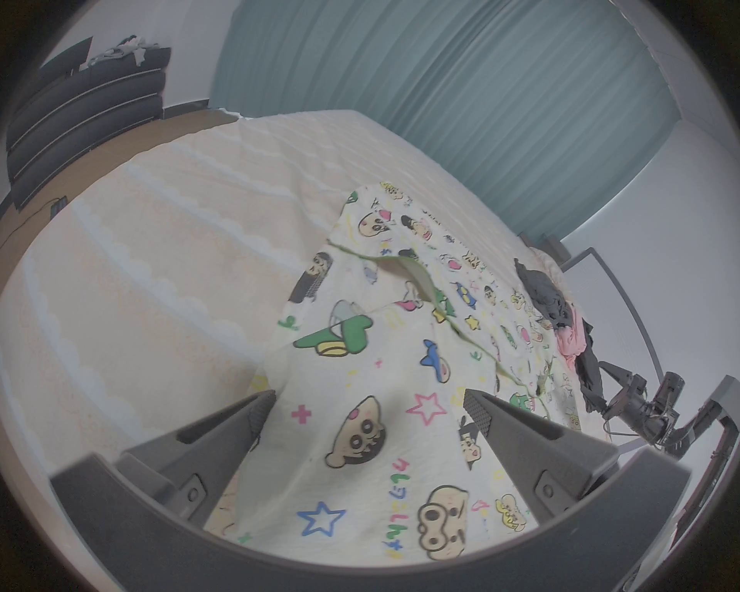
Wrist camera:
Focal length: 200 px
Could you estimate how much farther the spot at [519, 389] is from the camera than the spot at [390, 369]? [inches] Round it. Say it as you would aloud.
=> three inches
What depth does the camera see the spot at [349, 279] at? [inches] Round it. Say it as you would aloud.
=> seven inches
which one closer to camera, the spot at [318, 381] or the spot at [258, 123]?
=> the spot at [318, 381]
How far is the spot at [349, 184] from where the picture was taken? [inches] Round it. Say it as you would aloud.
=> eleven inches
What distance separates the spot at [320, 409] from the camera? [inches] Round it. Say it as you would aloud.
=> four inches
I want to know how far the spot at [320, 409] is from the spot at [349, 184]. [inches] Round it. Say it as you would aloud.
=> twelve inches
